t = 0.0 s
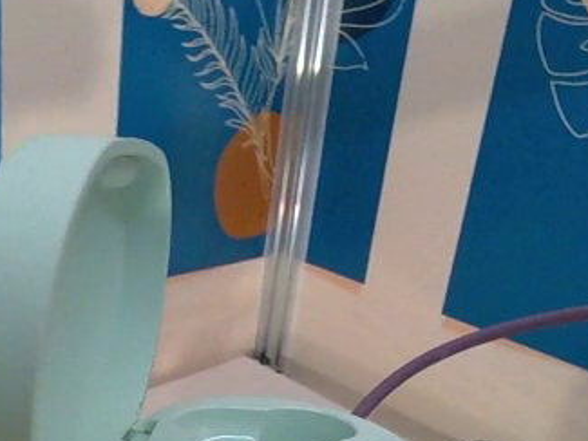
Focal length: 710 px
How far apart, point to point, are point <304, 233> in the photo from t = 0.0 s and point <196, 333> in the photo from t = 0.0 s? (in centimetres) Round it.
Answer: Roughly 19 cm in a straight line.
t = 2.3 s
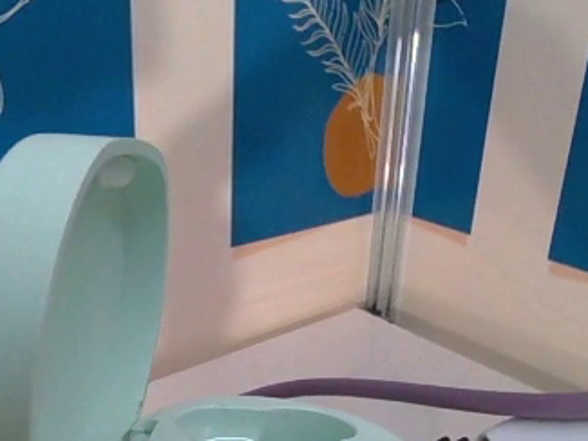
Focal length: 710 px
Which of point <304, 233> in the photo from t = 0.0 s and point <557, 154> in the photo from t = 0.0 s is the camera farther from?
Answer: That would be point <304, 233> in the photo from t = 0.0 s.
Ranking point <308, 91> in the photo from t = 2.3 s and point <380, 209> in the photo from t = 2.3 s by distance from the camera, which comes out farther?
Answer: Probably point <380, 209> in the photo from t = 2.3 s.
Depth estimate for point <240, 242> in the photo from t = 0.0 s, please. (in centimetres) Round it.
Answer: 91 cm or so.
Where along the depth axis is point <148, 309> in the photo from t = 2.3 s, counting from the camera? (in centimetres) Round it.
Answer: About 10 cm.
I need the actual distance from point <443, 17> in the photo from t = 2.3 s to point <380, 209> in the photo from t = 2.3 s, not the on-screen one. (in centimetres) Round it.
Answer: Roughly 26 cm in a straight line.
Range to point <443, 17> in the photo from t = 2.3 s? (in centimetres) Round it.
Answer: Somewhere near 92 cm.
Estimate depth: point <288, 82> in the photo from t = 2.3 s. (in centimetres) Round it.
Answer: The depth is 85 cm.
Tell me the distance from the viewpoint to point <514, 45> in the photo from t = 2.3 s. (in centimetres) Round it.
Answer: 86 cm, roughly.
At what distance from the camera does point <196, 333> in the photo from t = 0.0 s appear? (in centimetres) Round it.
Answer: Estimated at 89 cm.
